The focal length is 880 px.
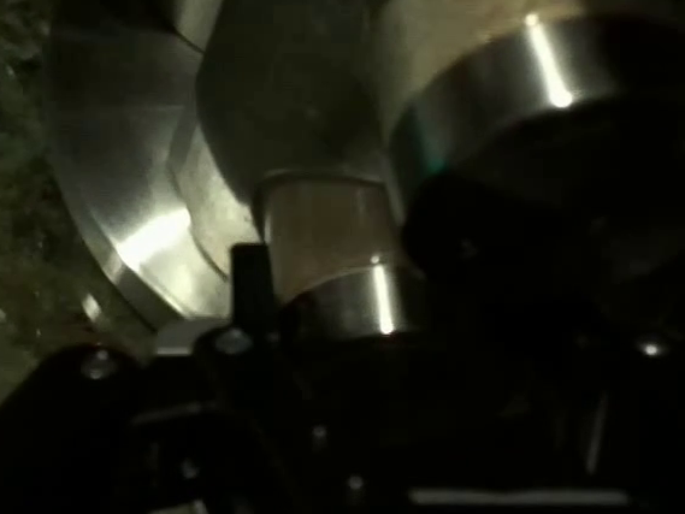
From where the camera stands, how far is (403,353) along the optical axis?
141 millimetres

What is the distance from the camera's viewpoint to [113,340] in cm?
22.3

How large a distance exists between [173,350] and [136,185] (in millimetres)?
93

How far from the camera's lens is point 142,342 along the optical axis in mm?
226

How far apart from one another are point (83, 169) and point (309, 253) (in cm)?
9.1

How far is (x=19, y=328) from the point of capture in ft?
0.708

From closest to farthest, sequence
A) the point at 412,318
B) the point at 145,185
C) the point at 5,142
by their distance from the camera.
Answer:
the point at 412,318 < the point at 145,185 < the point at 5,142

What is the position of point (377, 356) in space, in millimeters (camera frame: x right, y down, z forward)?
(5, 16, 142)

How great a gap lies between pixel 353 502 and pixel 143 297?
0.134 meters

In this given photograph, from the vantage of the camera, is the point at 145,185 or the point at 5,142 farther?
the point at 5,142

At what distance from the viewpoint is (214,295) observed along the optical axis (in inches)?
8.20

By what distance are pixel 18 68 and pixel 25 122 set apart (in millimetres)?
19

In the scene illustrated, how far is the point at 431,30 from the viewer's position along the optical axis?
118 mm

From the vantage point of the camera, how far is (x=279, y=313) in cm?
15.3

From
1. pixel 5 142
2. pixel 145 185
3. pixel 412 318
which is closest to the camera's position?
pixel 412 318

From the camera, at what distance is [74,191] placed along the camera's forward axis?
0.716 feet

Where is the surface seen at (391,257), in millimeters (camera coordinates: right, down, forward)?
(8, 0, 148)

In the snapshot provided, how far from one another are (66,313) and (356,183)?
0.103m

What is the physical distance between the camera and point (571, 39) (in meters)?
0.108

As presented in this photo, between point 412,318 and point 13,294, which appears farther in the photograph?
point 13,294

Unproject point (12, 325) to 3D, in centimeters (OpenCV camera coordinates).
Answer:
(-8.3, 1.8, 21.5)

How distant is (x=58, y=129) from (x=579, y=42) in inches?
5.97
